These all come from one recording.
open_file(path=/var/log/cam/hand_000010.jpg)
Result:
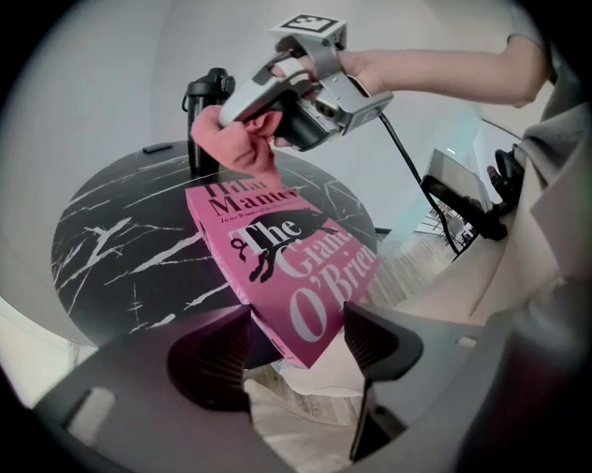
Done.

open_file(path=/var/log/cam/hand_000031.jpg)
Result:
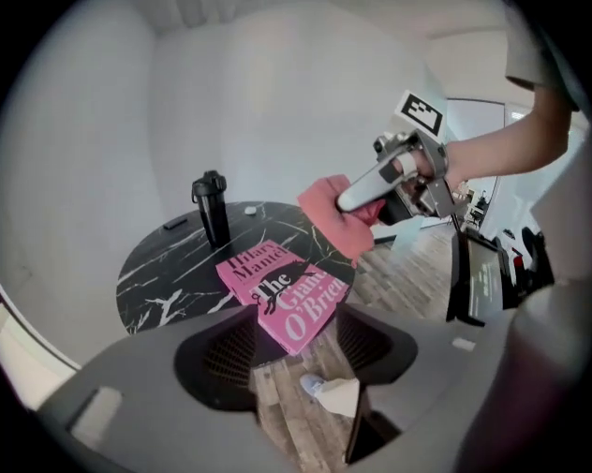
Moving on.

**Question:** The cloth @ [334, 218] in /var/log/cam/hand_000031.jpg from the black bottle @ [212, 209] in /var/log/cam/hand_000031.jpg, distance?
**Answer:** 33.8 cm.

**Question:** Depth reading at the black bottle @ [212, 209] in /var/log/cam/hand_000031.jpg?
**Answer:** 34.8 cm.

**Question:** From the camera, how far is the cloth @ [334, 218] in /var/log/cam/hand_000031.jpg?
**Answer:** 15.0 cm.

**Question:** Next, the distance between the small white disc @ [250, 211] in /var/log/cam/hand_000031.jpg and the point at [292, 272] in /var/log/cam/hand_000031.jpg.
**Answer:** 44.8 cm.

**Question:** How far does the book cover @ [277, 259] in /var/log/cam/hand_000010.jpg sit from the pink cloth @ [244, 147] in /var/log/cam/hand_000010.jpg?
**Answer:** 11.0 cm.

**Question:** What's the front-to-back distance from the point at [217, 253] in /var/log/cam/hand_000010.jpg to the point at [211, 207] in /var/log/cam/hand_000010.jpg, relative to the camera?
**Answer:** 3.5 cm.

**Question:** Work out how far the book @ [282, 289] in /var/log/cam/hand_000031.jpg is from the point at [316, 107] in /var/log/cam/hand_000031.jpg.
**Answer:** 114.0 cm.

